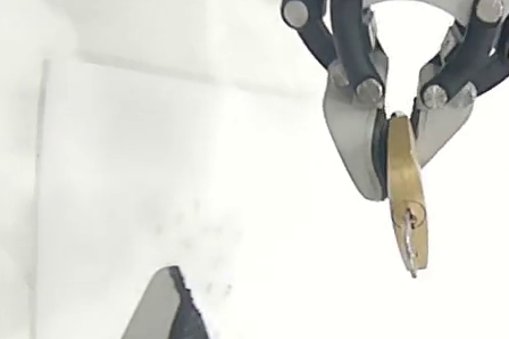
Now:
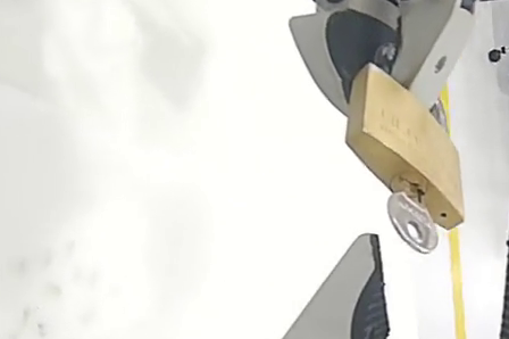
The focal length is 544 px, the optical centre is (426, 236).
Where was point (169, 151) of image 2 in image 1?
[277, 93]
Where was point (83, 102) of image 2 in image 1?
[193, 63]
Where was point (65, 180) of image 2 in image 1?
[186, 144]
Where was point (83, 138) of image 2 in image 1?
[197, 99]
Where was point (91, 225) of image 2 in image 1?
[213, 182]
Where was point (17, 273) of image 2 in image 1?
[157, 235]
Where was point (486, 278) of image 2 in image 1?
out of view
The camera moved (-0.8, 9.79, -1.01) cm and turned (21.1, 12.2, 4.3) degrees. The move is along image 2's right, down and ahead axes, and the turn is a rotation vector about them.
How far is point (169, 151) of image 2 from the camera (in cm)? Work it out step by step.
Match in image 1: (277, 93)
Lens distortion: too large to triangulate
Estimated depth ≈ 33.8 cm
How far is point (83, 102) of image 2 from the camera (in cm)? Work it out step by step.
Match in image 1: (193, 63)
Lens distortion: too large to triangulate
Estimated depth ≈ 29.3 cm
